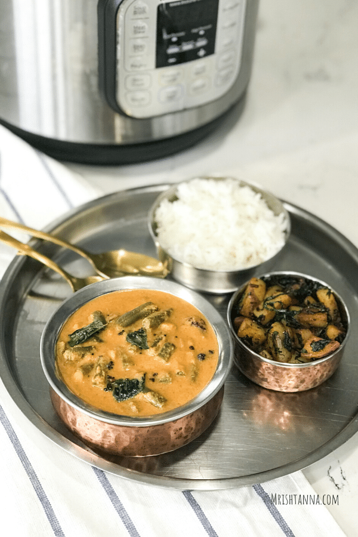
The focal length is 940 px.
point 289,169 vs the hammered copper bowl @ 130,426, which is further away
point 289,169
How far does the green bean piece @ 136,314 sit from the potato stir fry @ 288,319?
Approximately 4.7 inches.
What depth does the camera see the metal rim of bowl @ 129,285 at?
Its depth is about 30.3 inches.
what depth is the fried potato piece @ 252,296 at
It's about 29.6 inches away.
From where this photo was taken, how far away is the potato stir fry?
The depth is 29.2 inches.
